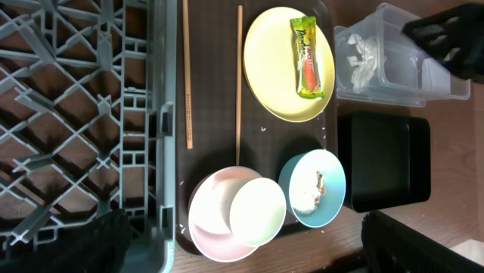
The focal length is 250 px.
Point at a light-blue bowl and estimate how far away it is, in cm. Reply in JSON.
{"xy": [333, 174], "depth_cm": 42.5}
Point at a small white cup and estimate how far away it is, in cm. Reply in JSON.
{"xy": [259, 211], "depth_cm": 28.8}
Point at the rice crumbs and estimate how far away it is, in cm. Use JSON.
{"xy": [306, 199], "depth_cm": 41.8}
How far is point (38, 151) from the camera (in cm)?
25.0
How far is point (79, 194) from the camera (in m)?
0.272
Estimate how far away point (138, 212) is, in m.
0.293
